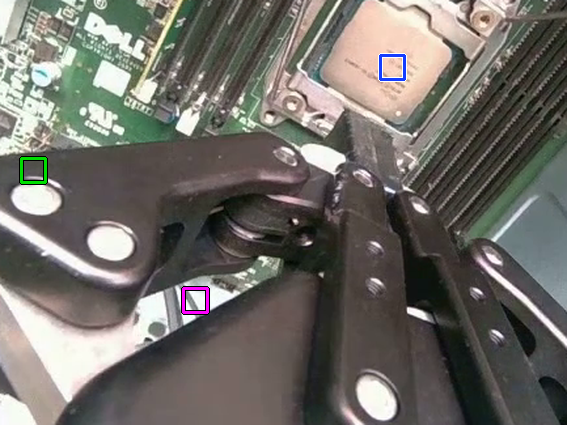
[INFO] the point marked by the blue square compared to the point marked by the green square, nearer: the point marked by the green square
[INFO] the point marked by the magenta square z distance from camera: 30.6 cm
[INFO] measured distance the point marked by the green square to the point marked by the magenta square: 23.8 cm
